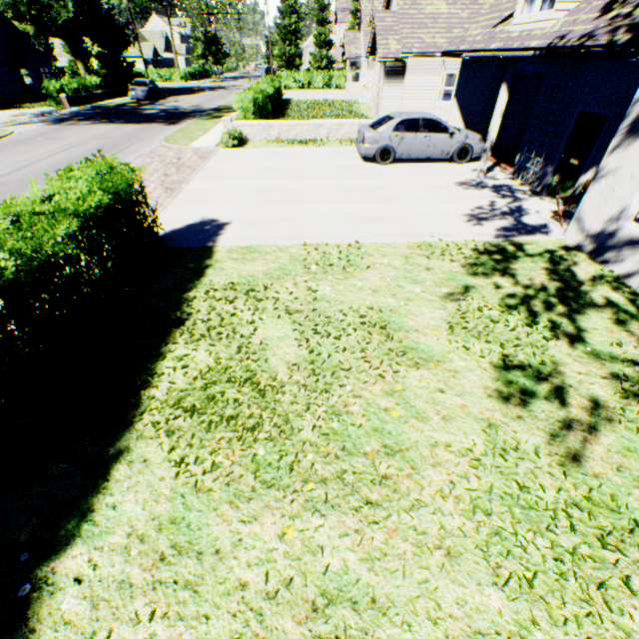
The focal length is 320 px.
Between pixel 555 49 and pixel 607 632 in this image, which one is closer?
pixel 607 632

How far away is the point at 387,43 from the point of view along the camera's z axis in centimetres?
1858

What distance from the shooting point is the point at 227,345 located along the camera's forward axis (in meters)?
4.71

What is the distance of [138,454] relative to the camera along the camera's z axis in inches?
136

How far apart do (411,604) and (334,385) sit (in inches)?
87.1

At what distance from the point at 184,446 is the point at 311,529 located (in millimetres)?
1626

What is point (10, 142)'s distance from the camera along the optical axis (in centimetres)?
1636

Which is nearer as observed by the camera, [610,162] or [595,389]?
[595,389]

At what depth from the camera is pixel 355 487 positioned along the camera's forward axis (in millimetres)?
3176

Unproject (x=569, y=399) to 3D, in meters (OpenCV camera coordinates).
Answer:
(3.11, 1.00, 3.97)

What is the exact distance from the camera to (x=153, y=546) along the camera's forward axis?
2803 mm

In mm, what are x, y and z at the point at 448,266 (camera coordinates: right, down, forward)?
(2637, -1089, 6516)

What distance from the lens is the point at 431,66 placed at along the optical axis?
61.4 ft

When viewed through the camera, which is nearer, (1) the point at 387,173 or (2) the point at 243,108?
(1) the point at 387,173

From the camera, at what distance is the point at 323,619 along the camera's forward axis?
243 centimetres

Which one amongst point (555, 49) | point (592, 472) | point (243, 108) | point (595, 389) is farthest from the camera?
point (243, 108)

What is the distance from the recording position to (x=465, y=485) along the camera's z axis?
3186 millimetres

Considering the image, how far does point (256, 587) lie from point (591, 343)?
534 centimetres

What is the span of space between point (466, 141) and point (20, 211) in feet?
43.8

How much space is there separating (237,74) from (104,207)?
94991mm

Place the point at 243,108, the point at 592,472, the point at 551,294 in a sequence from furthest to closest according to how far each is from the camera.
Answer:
the point at 243,108, the point at 551,294, the point at 592,472

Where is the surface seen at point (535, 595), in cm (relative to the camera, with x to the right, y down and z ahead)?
(172, 219, 254)

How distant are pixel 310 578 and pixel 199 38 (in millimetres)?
69670
